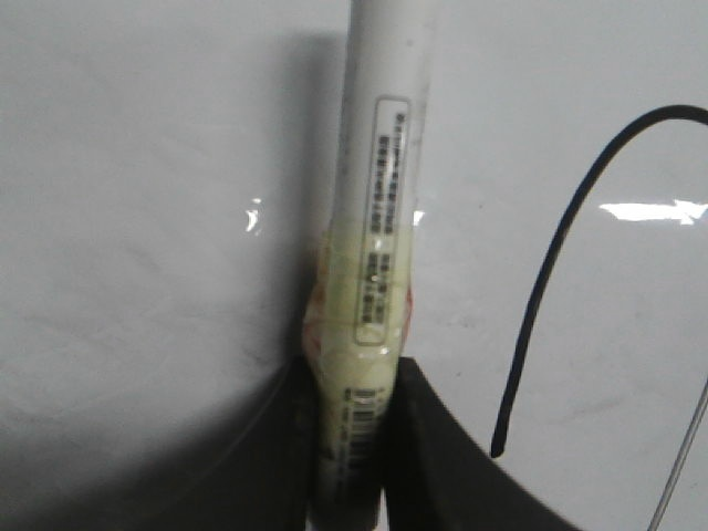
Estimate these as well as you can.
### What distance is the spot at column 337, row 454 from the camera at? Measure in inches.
3.6 inches.

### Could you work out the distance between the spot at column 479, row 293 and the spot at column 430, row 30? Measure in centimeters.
6.2 centimeters.

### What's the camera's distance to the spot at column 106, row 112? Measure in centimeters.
9.9 centimeters.

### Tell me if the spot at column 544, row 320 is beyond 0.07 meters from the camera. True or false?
True.

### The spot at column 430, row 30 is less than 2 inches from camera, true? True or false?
False.

